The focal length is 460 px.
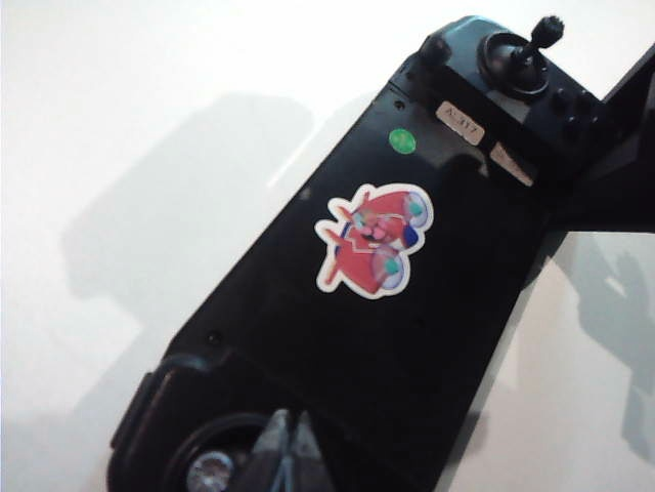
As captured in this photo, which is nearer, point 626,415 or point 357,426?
point 357,426

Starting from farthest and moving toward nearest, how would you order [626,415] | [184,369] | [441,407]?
[626,415]
[441,407]
[184,369]

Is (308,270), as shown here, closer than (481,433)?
Yes

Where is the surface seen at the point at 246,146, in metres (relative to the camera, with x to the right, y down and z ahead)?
(-0.033, -0.038, 0.172)

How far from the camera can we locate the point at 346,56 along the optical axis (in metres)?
0.202

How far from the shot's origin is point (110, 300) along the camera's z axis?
141mm

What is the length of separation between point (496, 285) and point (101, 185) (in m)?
0.134

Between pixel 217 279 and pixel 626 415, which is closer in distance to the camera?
pixel 217 279

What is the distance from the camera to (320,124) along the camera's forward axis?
0.614ft

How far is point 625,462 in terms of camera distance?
192 mm

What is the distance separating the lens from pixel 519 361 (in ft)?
0.616

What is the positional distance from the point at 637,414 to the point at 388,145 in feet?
0.527

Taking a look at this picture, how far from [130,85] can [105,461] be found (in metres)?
0.121

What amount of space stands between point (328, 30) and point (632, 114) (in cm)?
13.0

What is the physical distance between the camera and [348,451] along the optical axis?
119 millimetres

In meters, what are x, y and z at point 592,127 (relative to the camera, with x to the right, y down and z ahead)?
(0.097, -0.046, 0.178)

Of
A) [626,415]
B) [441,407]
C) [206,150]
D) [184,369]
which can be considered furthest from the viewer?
[626,415]

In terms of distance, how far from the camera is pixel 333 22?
206 mm

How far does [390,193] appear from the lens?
0.157 m

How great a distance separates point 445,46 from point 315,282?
0.105 meters

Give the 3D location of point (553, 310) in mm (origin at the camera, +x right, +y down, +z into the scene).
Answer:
(94, 27, 202)

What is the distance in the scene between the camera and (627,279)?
0.224m

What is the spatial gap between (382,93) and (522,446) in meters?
0.142
